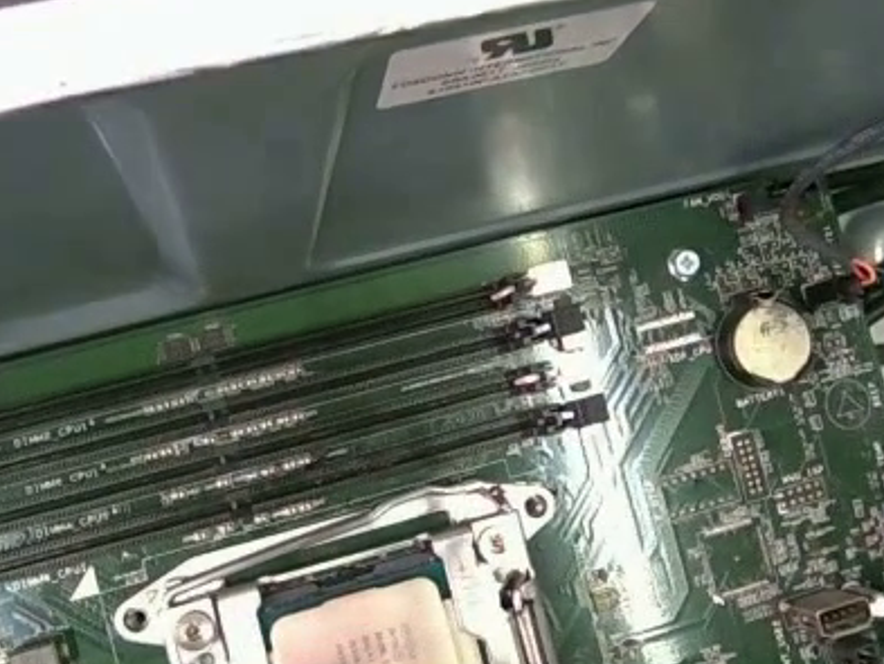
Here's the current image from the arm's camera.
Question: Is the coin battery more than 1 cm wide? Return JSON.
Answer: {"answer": true}

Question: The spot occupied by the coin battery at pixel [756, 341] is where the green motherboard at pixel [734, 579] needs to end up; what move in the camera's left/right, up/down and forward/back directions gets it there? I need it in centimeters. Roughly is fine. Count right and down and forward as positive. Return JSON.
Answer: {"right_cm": 0, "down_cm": -6, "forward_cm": 0}

